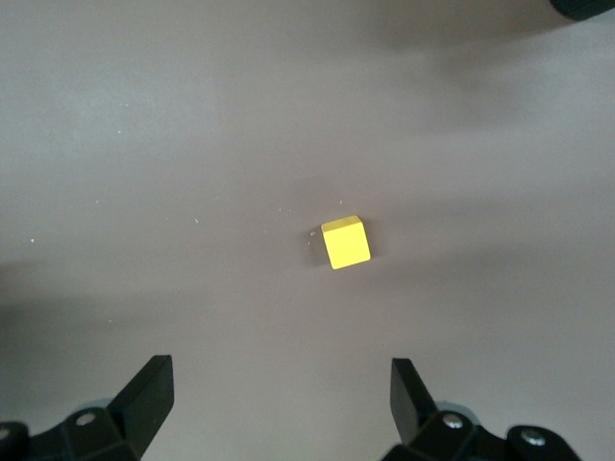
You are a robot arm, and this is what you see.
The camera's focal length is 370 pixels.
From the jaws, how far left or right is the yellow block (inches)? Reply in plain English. The left/right displacement of the yellow block relative to the tool tip is 2.2 in right.
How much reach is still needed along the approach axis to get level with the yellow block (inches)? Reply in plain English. The yellow block lies ahead of the gripper tips, along the gripper axis, by 11.4 in.
